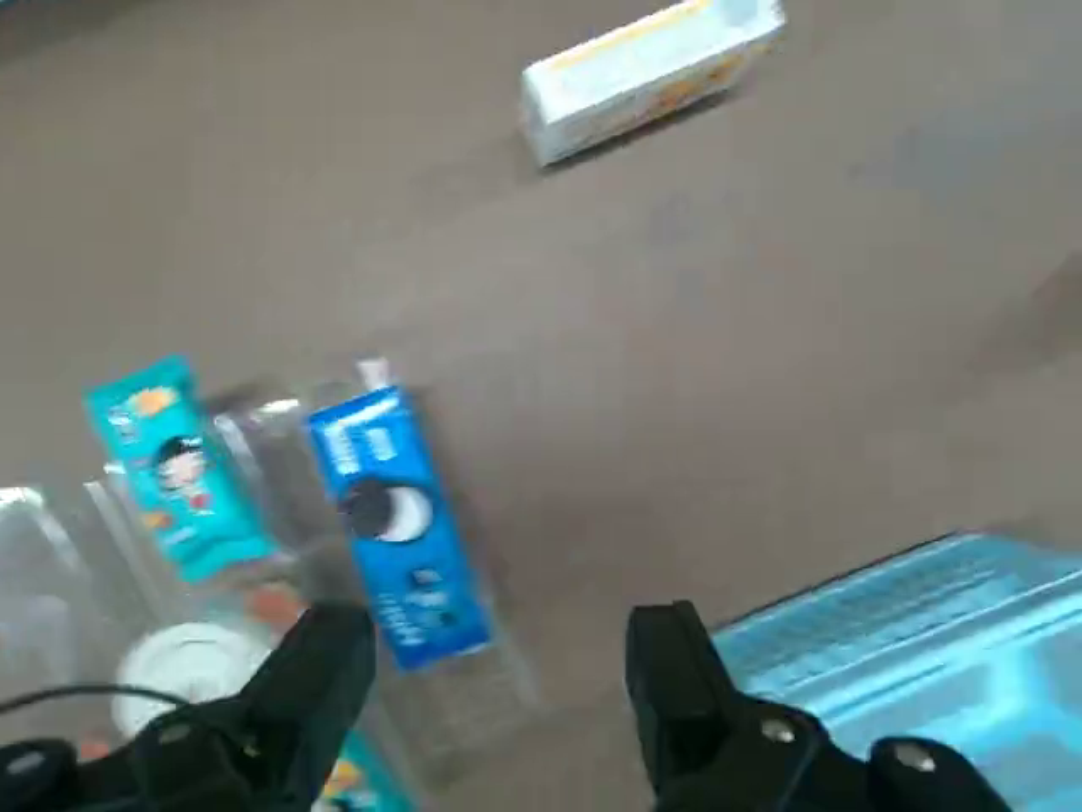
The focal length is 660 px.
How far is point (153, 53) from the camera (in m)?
0.46
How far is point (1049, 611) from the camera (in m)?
0.34
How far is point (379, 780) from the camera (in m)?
0.39
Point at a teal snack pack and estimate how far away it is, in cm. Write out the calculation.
Location: (147, 422)
Edges: (130, 375), (223, 567)
Apparent span = sqrt((223 - 130)^2 + (567 - 375)^2) = 213 px
Real span ≈ 12.0 cm
Depth = focal length * real span / apparent span = 660 * 12.0 / 213 = 37.2 cm
